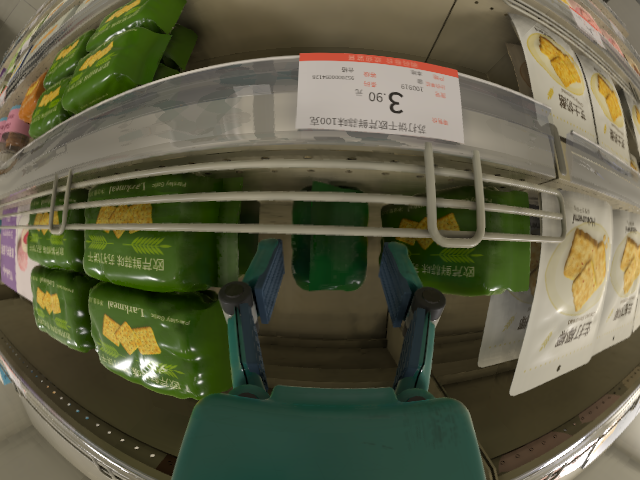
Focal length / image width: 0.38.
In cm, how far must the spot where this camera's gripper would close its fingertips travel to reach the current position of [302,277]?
2.0

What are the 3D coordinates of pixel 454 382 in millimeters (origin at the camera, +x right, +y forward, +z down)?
(196, 280, 208)

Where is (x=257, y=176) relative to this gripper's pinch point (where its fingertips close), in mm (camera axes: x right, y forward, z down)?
(-44, 3, -54)

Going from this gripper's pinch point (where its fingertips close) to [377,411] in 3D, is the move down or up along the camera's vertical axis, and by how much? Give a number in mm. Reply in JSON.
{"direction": "down", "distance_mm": 23}

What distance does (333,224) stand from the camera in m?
0.139

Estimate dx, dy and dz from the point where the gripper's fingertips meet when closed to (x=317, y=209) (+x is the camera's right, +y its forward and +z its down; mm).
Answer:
(-8, -2, -33)

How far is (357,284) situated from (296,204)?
6.1 centimetres

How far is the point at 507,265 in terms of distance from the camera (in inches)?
4.25

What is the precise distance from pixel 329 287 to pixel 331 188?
5.7 cm

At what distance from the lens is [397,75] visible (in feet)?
0.270

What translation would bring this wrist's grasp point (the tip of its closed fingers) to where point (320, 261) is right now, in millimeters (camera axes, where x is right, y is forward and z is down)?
(-7, -2, -5)

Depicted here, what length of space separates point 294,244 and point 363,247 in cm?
4.2

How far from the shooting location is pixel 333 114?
0.087 meters

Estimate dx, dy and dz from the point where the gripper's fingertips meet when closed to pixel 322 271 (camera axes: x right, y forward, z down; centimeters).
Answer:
(-0.6, 0.0, 0.1)

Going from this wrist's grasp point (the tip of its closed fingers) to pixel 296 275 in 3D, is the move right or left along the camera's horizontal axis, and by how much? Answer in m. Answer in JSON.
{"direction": "left", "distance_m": 0.021}

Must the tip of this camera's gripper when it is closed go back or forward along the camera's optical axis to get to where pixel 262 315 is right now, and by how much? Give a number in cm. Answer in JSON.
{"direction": "back", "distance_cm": 2.4}

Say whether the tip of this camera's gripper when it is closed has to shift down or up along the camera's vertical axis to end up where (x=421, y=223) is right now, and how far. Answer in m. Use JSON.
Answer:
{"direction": "up", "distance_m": 0.027}

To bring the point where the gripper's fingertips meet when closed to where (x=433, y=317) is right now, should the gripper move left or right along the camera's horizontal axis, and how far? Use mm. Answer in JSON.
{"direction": "right", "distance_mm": 41}

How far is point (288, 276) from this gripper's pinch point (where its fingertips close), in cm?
34.3

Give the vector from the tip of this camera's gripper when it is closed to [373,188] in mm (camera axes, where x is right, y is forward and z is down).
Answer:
(29, 24, -51)
